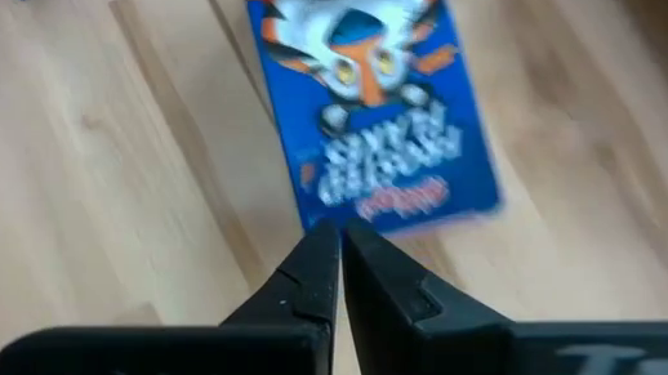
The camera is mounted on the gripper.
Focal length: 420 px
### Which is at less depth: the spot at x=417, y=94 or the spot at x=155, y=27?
spot at x=417, y=94

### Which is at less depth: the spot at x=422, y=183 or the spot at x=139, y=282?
spot at x=422, y=183

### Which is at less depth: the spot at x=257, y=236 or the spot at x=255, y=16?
spot at x=255, y=16

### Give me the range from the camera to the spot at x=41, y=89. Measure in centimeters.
18.7

